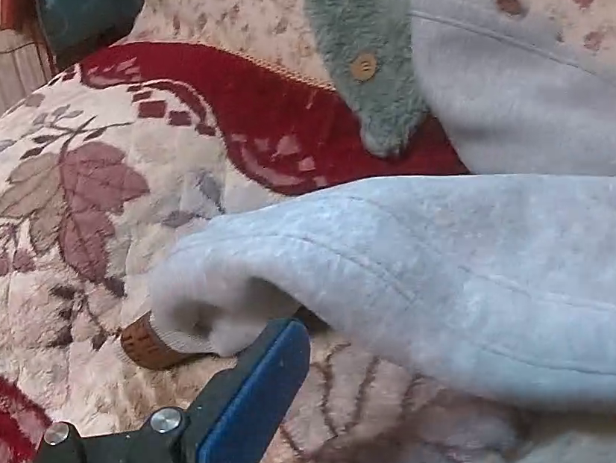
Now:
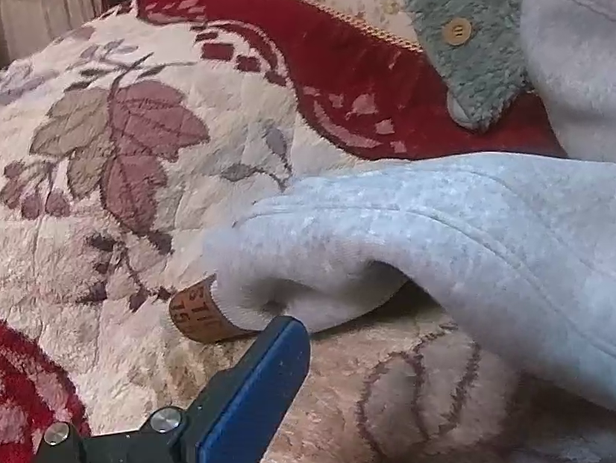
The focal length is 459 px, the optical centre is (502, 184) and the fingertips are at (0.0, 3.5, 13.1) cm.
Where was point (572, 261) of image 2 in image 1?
[449, 268]
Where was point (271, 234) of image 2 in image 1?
[184, 266]
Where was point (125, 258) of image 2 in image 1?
[85, 304]
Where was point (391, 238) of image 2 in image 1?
[264, 257]
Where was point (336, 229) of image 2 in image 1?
[226, 255]
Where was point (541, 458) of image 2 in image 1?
[429, 446]
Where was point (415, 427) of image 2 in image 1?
[325, 426]
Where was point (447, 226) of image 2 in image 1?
[314, 244]
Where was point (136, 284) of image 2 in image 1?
[97, 326]
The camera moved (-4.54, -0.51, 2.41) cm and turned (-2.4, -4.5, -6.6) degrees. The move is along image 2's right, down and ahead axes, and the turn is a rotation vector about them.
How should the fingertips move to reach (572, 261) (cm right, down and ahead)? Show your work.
In image 1: (449, 268)
Lens distortion: small
With the camera's turn undone = (449, 268) rotated by (2.4, 4.5, 6.6) degrees = (477, 243)
Disparity in x = 477 - 572 = -95 px
Pixels from centre = 477 - 502 = -25 px
Depth = (focal length * move right - pixels from centre * move ahead) / disparity = (459 * (-4.54) - (-25) * 2.41) / (-95) = (-2083.86 - (-60.25)) / (-95) = -2023.61 / (-95) = 21.3 cm
Right of the camera = (x - centre x) * depth / focal length = (572 - 502) * 21.3 / 459 = 3.2 cm
Down from the camera = (y - centre y) * depth / focal length = (261 - 184) * 21.3 / 459 = 3.6 cm
Offset = (right, down, depth) - fingertips = (3.2, 3.6, 21.3) - (0.0, 3.5, 13.1) = (3.2, 0.1, 8.2) cm
Between the fingers? no
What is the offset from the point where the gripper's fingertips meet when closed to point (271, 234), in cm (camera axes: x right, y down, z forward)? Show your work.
In image 1: (184, 266)
Lens distortion: too large to triangulate
Depth: about 15.2 cm
Right of the camera: about -8.5 cm
Down from the camera: about 1.9 cm
Offset = (right, down, depth) - fingertips = (-8.5, 1.9, 15.2) - (0.0, 3.5, 13.1) = (-8.5, -1.6, 2.1) cm
Between the fingers? no
